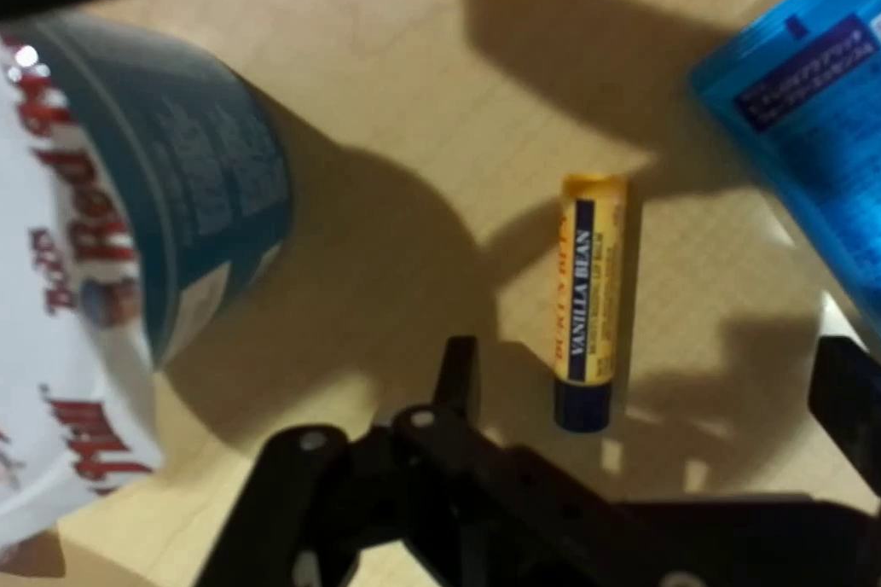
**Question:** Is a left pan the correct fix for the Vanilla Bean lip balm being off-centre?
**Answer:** No.

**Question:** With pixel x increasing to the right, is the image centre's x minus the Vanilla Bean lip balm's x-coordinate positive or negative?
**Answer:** Negative.

